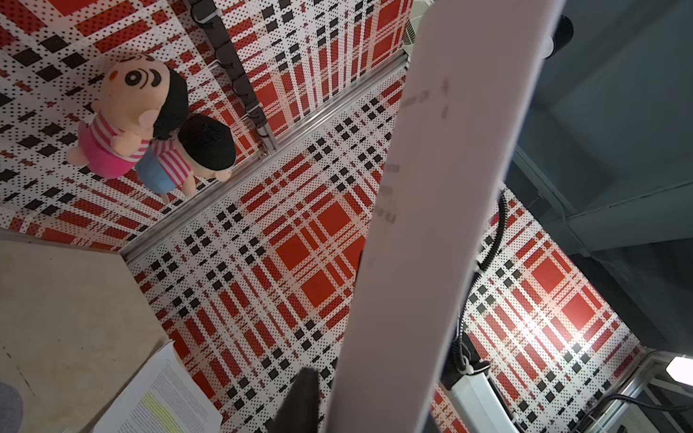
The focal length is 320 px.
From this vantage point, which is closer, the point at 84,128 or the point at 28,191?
the point at 84,128

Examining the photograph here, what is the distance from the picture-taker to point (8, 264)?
499 millimetres

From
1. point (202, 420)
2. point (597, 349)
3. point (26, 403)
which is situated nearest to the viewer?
point (26, 403)

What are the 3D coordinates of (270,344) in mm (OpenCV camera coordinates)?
(-194, 307, 840)

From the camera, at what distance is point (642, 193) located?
2225 millimetres

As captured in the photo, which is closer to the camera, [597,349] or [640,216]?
[597,349]

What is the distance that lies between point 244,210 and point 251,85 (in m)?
0.39

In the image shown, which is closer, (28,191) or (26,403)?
(26,403)

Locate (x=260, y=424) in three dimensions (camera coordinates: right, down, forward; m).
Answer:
(-0.208, 0.471, 0.802)

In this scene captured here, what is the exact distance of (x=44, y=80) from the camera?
16.67 inches

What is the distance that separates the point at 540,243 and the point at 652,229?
2.14 meters

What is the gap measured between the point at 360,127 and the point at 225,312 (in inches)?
24.06

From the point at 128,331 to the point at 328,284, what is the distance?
44.6 centimetres

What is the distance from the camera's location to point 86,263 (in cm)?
66.1

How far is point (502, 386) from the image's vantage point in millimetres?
809

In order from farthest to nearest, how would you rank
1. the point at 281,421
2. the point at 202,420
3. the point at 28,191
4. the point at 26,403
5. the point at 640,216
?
the point at 640,216, the point at 202,420, the point at 28,191, the point at 26,403, the point at 281,421

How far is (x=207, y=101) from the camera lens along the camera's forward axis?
63.2 cm

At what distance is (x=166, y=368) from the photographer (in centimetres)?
68.4

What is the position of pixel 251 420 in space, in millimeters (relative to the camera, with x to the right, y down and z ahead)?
(-231, 465, 804)

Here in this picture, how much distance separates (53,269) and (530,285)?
41.51 inches

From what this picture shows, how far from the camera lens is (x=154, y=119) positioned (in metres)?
0.43

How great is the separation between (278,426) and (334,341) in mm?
810

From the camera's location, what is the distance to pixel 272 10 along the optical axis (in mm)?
540
